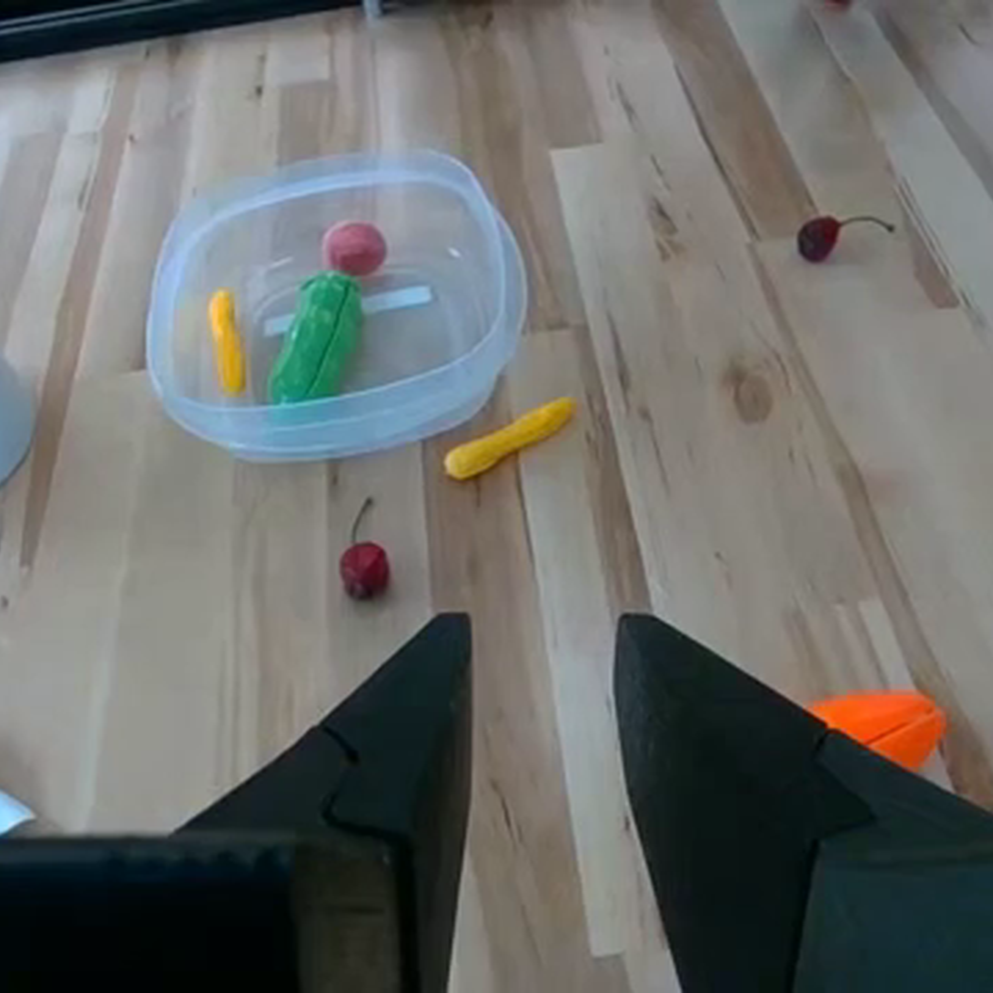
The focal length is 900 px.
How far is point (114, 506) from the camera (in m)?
0.415
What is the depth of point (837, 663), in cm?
33.7
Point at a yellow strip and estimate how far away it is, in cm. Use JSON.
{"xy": [506, 437], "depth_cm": 40.0}
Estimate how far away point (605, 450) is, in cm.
40.4
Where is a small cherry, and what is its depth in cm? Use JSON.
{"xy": [368, 564], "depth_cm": 36.6}
